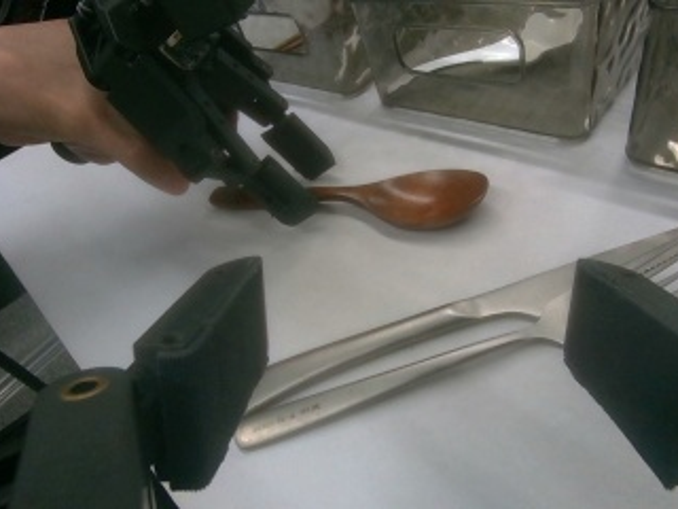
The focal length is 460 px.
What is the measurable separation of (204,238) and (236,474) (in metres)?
0.152

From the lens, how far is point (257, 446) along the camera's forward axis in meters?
0.189

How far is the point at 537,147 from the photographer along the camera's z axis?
252mm

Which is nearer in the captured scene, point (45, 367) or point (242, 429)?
point (242, 429)

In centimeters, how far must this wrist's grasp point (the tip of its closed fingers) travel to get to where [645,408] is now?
5.5

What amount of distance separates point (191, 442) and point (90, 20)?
0.195m

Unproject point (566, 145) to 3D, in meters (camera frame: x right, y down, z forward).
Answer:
(0.127, -0.061, 0.246)

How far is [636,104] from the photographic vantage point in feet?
0.651

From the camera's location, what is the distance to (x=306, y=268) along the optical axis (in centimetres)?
24.9

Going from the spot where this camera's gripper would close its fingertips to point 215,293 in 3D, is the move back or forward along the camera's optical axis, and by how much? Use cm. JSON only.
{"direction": "back", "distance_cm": 2.8}

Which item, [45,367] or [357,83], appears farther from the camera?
[45,367]

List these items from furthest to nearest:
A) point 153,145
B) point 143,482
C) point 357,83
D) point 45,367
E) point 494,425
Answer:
point 45,367 → point 357,83 → point 153,145 → point 494,425 → point 143,482

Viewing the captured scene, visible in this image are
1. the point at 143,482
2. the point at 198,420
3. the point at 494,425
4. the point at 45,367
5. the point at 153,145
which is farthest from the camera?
the point at 45,367

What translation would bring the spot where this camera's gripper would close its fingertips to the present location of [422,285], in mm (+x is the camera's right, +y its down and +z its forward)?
(22, 8, 105)

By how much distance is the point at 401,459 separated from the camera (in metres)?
0.167

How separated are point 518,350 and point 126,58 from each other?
19.9cm

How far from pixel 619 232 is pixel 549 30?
10.0 cm

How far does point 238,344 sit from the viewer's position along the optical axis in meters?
0.084

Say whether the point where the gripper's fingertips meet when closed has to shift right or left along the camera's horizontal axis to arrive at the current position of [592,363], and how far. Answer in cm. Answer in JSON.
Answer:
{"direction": "right", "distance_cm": 3.2}

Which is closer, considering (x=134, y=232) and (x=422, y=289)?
(x=422, y=289)

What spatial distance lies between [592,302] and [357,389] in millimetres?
121

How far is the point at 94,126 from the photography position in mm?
222

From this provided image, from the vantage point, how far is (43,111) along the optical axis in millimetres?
224

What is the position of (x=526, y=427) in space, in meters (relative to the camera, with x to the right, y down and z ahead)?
(0.067, 0.062, 0.159)

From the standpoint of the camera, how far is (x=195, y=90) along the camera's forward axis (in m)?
0.217

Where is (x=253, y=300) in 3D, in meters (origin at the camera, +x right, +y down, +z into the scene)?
(-0.017, 0.009, 0.092)

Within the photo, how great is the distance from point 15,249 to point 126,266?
12.0 cm
